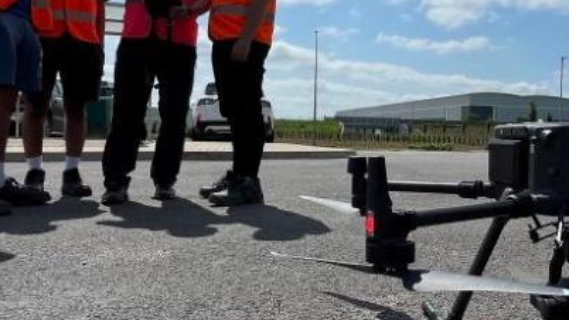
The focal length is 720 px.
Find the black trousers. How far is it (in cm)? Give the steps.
Location: (136, 102)
Opposite edges: (128, 186), (160, 40)
Span in the image = sqrt((160 - 128)^2 + (186 - 40)^2) = 149 px
Actual span: about 85.1 cm
Distance = focal length * actual span / span in the image = 720 * 85.1 / 149 = 411.2 cm
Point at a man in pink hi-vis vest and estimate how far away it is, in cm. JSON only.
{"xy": [154, 44], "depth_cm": 407.1}
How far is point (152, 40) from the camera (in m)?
4.061
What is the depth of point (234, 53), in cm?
394.0
